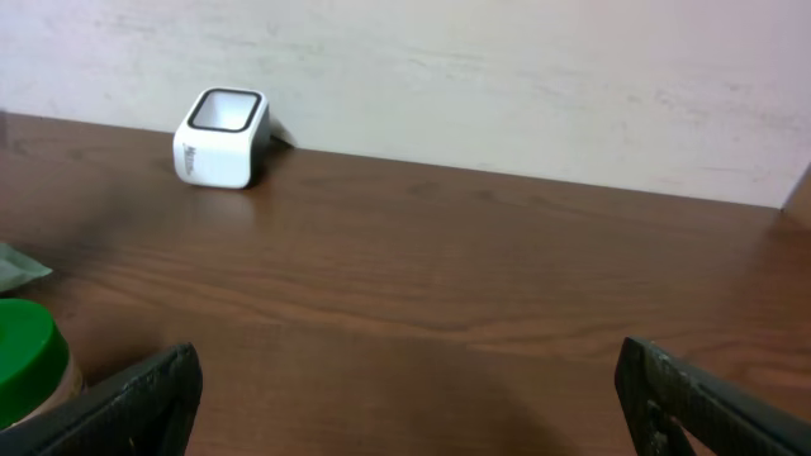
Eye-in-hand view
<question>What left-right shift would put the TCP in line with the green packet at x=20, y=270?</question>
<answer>11.7 inches left, approximately.</answer>
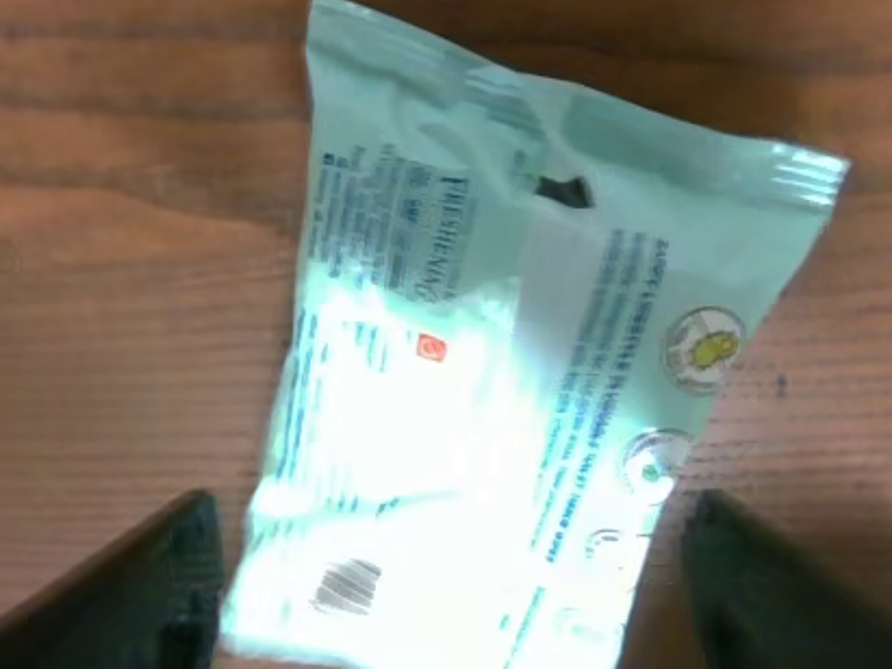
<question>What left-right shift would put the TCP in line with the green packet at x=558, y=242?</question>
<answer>0.7 inches right, approximately.</answer>
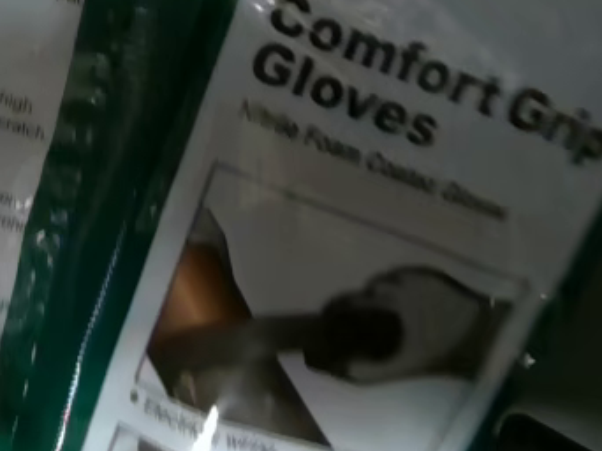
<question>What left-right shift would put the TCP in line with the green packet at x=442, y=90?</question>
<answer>1.3 inches right, approximately.</answer>
